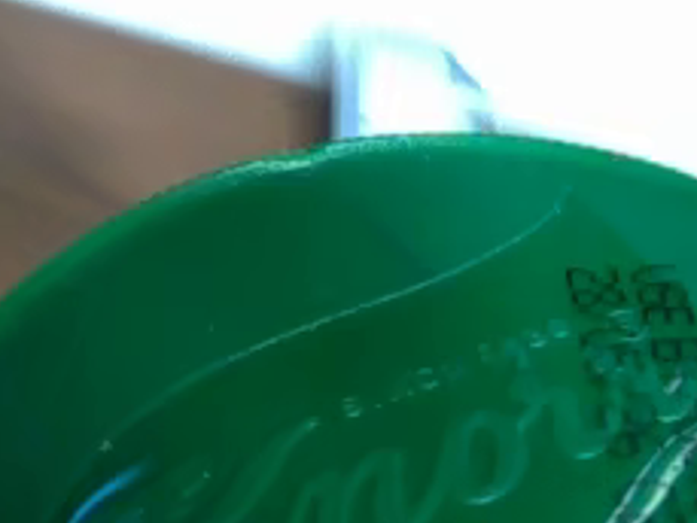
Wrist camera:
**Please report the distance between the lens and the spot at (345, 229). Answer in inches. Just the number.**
3.1

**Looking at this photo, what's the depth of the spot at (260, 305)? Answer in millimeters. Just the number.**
76

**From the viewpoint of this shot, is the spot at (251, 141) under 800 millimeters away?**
yes

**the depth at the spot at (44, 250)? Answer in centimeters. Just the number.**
52.6

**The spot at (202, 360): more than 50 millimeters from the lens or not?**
yes

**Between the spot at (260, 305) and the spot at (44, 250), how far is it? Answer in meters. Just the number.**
0.475

